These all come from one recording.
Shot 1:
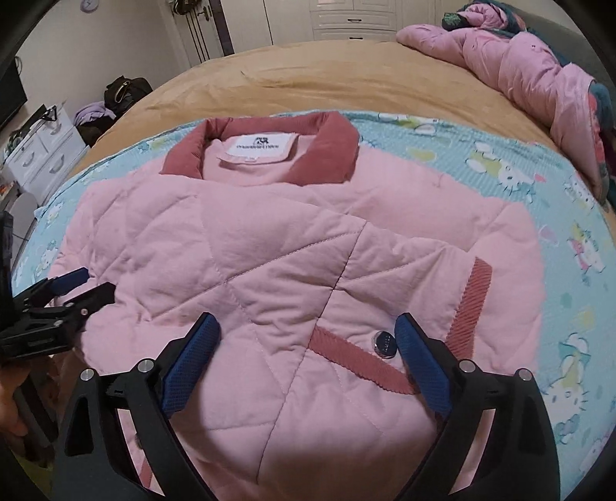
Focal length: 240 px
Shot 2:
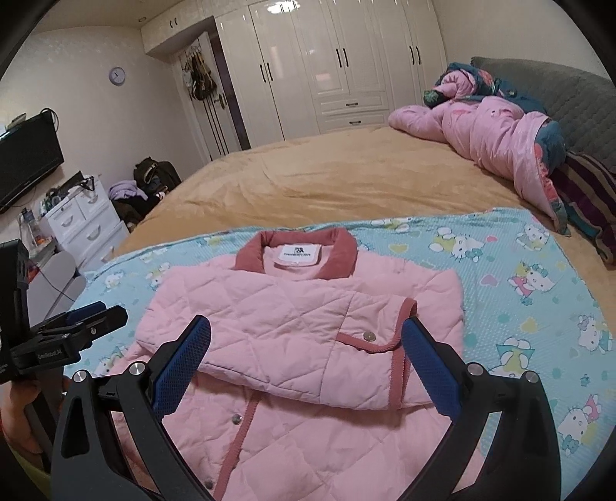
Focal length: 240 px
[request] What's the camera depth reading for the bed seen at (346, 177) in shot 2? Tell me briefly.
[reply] 31 inches or so.
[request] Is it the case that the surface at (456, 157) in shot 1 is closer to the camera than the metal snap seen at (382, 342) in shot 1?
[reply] No.
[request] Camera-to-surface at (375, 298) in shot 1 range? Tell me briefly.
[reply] Depth: 4 inches.
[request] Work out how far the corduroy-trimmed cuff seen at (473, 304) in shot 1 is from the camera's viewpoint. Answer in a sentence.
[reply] I'd estimate 3 inches.
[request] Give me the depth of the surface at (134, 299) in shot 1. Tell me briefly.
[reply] Approximately 5 inches.
